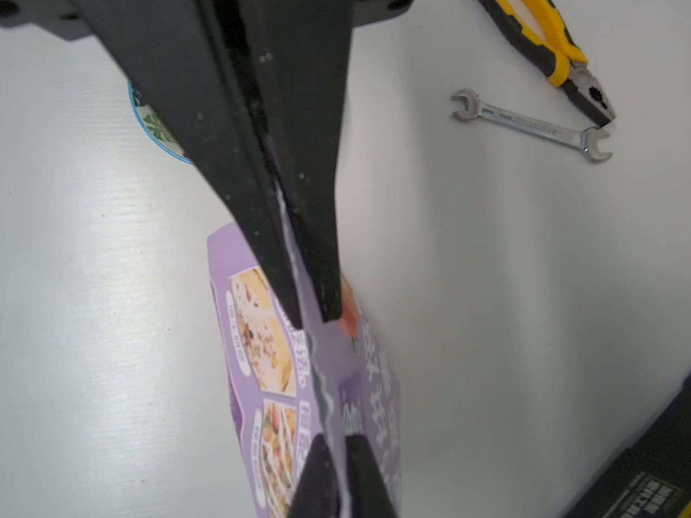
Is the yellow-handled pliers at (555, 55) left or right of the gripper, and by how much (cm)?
18.9cm to the right.
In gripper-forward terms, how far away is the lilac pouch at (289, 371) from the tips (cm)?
Roughly 2.8cm.
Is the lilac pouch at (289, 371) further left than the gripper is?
Yes.
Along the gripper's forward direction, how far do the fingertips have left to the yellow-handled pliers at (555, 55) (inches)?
Roughly 11.9in.
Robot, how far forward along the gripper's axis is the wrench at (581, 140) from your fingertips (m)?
Roughly 0.275m.
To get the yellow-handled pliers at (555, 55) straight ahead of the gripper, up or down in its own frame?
Up.
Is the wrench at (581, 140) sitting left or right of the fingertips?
Right.
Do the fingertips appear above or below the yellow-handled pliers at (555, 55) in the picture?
Below.
